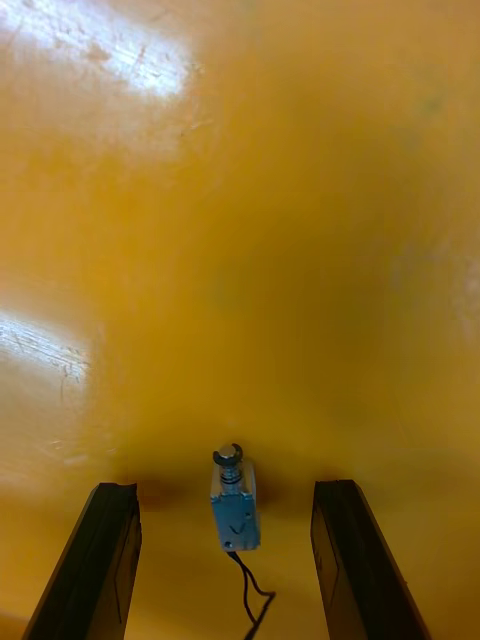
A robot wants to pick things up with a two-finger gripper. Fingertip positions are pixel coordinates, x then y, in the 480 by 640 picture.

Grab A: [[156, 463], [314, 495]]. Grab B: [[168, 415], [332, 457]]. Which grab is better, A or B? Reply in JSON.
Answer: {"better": "A", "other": "misses"}

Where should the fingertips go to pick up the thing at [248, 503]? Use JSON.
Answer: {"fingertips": [[170, 495], [300, 483]]}

